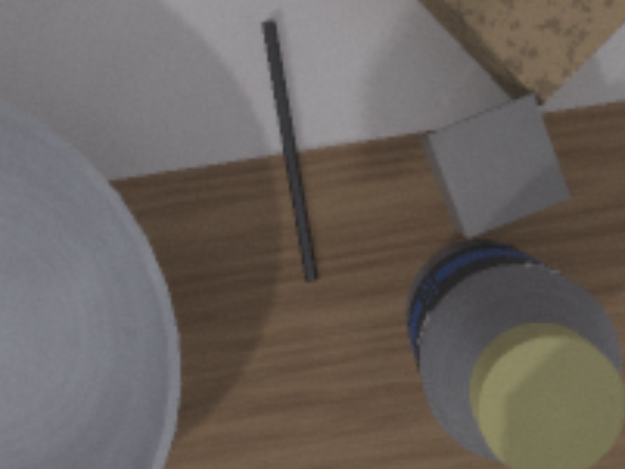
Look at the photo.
Prompt: How far is the block at <495, 166> from me, looking through this camera in cm? Round it. Say it as you would aloud.
Response: Twenty-two centimetres.

Prompt: How far into the scene is the bottle at <514, 358>, counting from the camera in cm? Round it. Say it as you would aloud.
Response: Sixteen centimetres.

Prompt: Guess how far pixel <35, 408> is from the lens. Measure in cm. Round it. Say it as you would aloud.
Response: Twenty-six centimetres.

Prompt: Find the depth of pixel <623, 48>. Measure in cm. Round it. Say it as you would aloud.
Response: Twenty-five centimetres.

Prompt: In this picture, how far from the camera is pixel <35, 423> in cm? Round it. Say it as you would aloud.
Response: Twenty-six centimetres.

Prompt: What's the camera depth reading for pixel <172, 218> in cm? Round it. Say it as you would aloud.
Response: Twenty-six centimetres.

